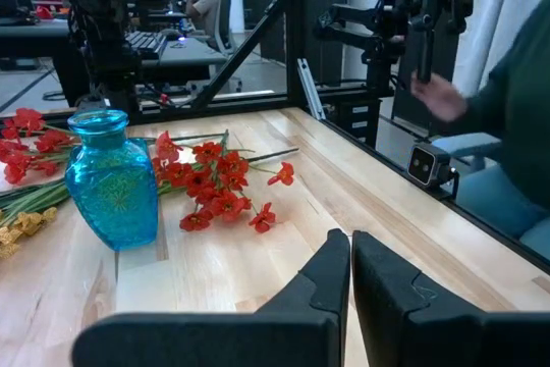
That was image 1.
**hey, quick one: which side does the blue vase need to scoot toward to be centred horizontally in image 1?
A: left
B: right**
B

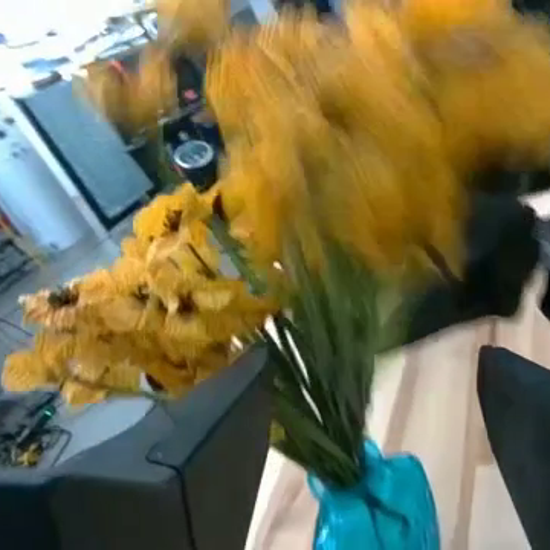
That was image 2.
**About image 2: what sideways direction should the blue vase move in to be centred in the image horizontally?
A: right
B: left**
B

